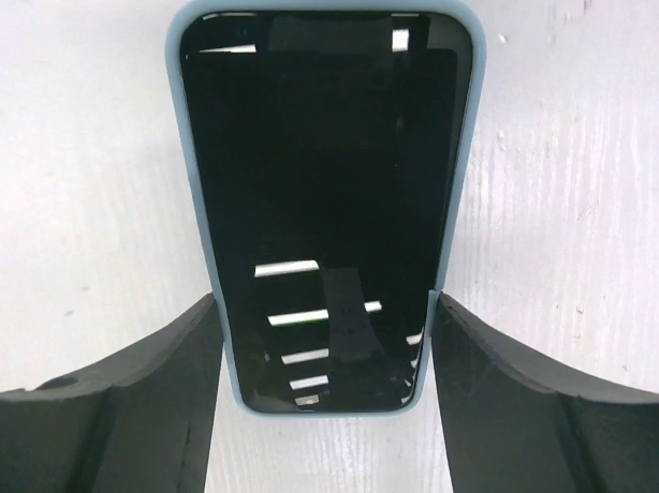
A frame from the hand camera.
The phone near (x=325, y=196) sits 11.4 centimetres from the camera.
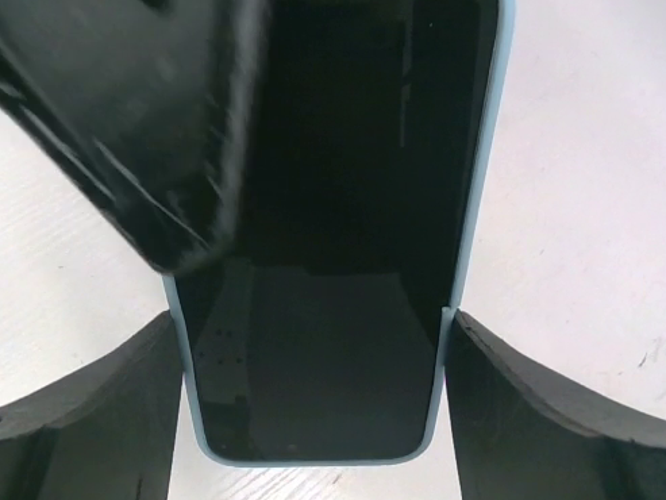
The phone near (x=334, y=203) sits 11.8 centimetres from the camera.
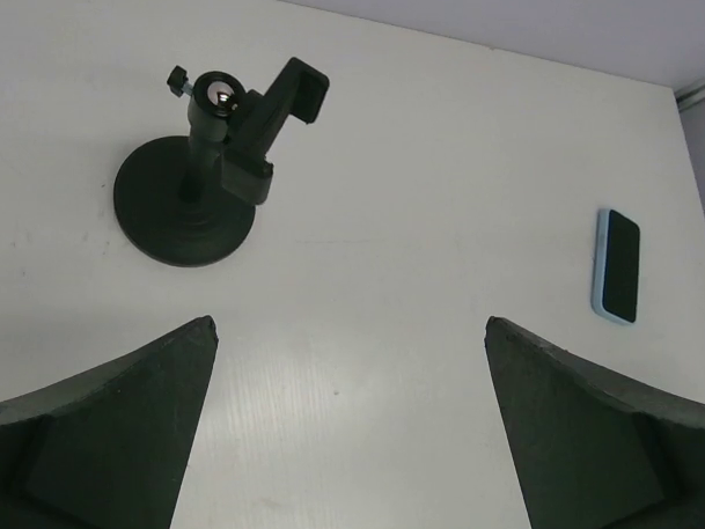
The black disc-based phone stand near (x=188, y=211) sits 36.6 centimetres from the camera.
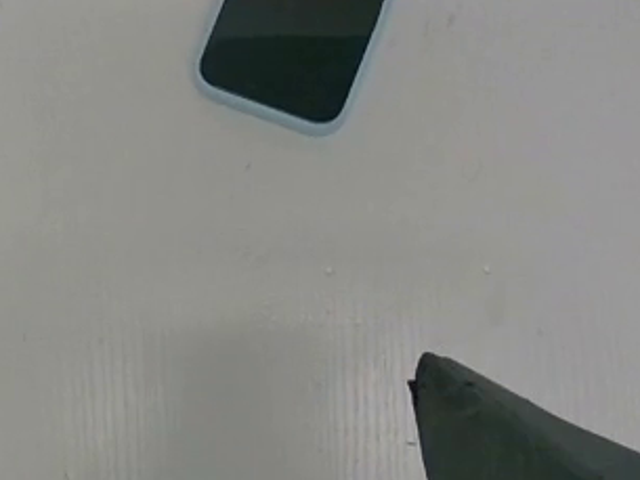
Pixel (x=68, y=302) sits 36.1 centimetres from the camera.
